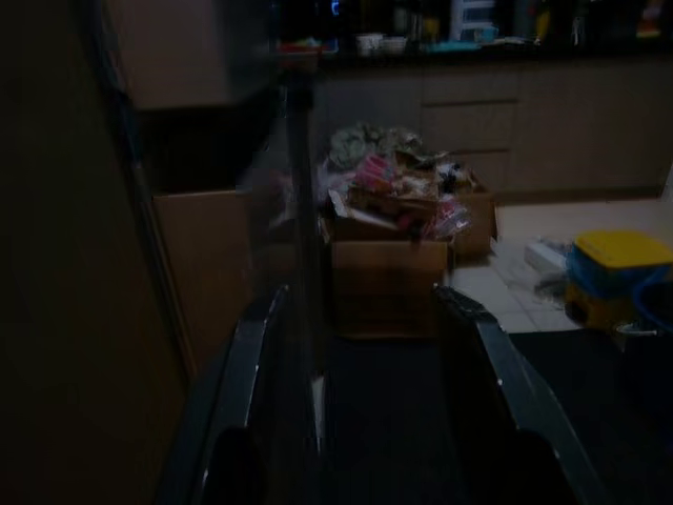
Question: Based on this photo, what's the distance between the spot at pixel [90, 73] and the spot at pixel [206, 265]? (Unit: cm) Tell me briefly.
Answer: roughly 13.1 centimetres

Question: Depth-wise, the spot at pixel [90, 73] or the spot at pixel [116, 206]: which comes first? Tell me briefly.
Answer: The spot at pixel [90, 73] is nearer.

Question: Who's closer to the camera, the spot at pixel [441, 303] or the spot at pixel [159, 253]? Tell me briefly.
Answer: The spot at pixel [441, 303], I think.

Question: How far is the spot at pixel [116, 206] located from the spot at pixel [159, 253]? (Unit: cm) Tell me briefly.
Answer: It comes to 3.9 centimetres.

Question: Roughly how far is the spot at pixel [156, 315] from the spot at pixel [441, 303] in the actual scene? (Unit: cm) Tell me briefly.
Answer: About 25.5 centimetres.

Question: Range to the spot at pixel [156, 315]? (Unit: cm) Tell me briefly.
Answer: Somewhere near 30.4 centimetres.

